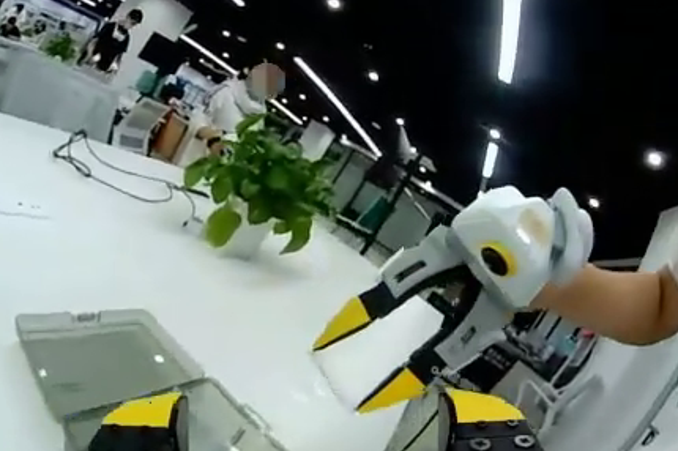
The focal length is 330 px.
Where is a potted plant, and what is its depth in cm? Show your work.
Pixel: (268, 190)
Edges: (206, 239), (304, 157)
Span in pixels = √((304 − 206)² + (239 − 157)²) = 128 px
Physical span ≈ 27.4 cm
Distance = focal length × physical span ÷ span in pixels = 330 × 27.4 ÷ 128 = 70.6 cm
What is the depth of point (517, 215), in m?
0.165
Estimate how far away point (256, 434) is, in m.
0.263
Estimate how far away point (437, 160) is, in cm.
525.9
